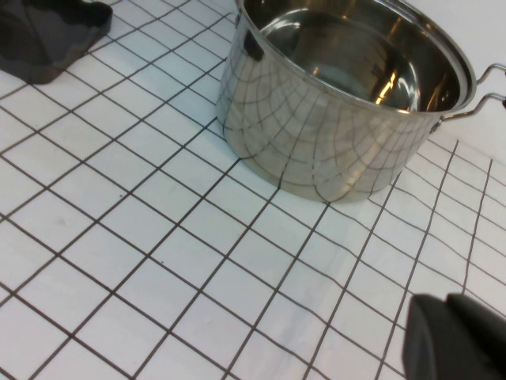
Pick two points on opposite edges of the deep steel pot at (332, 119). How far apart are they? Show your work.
Physical size: about 23.3 cm
Edges: (217, 101), (470, 101)
Size in the image = 470 - 217 = 253 px
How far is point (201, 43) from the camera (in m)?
0.58
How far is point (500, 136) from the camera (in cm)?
59.6
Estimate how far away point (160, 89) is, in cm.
50.3
